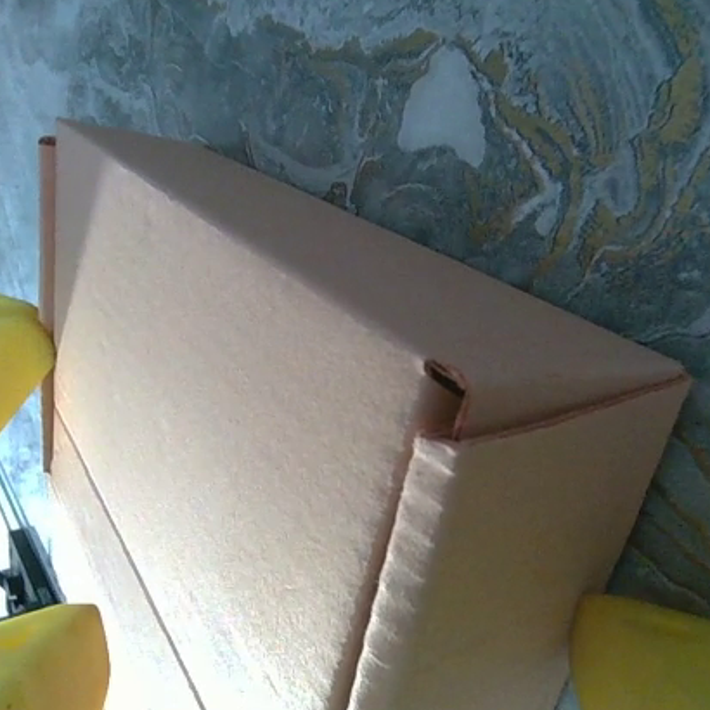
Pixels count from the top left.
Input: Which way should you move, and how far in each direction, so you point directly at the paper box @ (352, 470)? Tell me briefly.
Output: 0.1 cm right and 3.1 cm up.
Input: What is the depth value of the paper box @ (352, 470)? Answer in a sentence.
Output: The depth is 7.4 cm.
